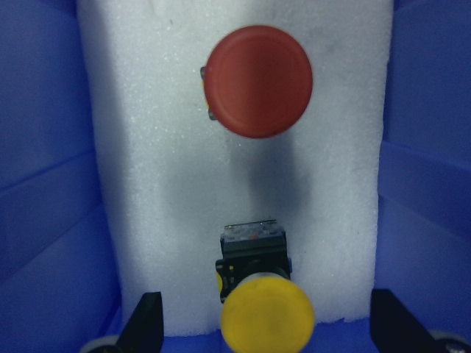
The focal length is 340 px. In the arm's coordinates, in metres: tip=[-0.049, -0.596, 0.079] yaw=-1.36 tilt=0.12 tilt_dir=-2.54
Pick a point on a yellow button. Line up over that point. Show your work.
Yellow button: pixel (268, 316)
Where the gripper would land: (263, 299)
Offset right in the picture ≈ 0.000 m
Offset up in the picture ≈ 0.007 m (as if seen from straight overhead; perspective puts the point's pixel below the landing spot)
Picture right, in the arm's axes = (cos(yaw), sin(yaw)) = (cos(-1.36), sin(-1.36)) = (0.209, -0.978)
Picture up, in the arm's axes = (-sin(yaw), cos(yaw)) = (0.978, 0.209)
Move = offset right × picture right + offset up × picture up = 0.000 × (0.209, -0.978) + 0.007 × (0.978, 0.209) = (0.007, 0.001) m
Target = tip + move = (-0.049, -0.596) + (0.007, 0.001) = (-0.042, -0.595) m
Length of the move = √(0.007² + 0.001²) = 0.007 m
Lined up to begin with (within 0.02 m)? 0.007 < 0.02, so yes
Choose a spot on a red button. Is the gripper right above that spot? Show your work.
Red button: pixel (257, 81)
Where the gripper would land: (263, 299)
Offset right in the picture ≈ -0.006 m
Offset up in the picture ≈ 0.098 m
Picture right, in the arm's axes = (cos(yaw), sin(yaw)) = (cos(-1.36), sin(-1.36)) = (0.209, -0.978)
Picture up, in the arm's axes = (-sin(yaw), cos(yaw)) = (0.978, 0.209)
Move = offset right × picture right + offset up × picture up = -0.006 × (0.209, -0.978) + 0.098 × (0.978, 0.209) = (0.095, 0.026) m
Target = tip + move = (-0.049, -0.596) + (0.095, 0.026) = (0.046, -0.570) m
Length of the move = √(0.095² + 0.026²) = 0.098 m
Lined up (within 0.02 m)? 0.098 ≥ 0.02, so no
